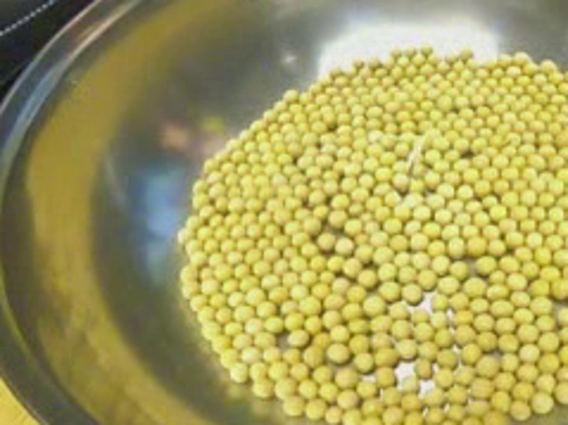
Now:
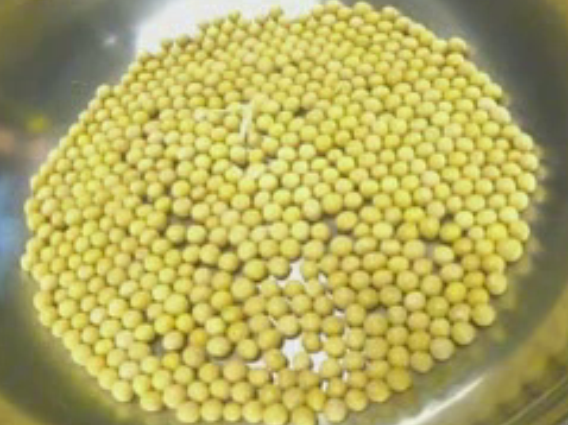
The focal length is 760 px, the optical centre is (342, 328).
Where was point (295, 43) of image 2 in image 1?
[478, 88]
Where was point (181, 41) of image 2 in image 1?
[372, 65]
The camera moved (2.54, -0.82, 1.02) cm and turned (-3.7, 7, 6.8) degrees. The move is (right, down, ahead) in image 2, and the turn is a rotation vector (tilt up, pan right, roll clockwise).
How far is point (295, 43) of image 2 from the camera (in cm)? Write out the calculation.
In image 1: (478, 88)
Lens distortion: too large to triangulate
Depth by eye: about 24.6 cm
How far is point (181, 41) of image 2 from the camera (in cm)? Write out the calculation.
In image 1: (372, 65)
Lens distortion: too large to triangulate
Depth by eye: about 25.2 cm
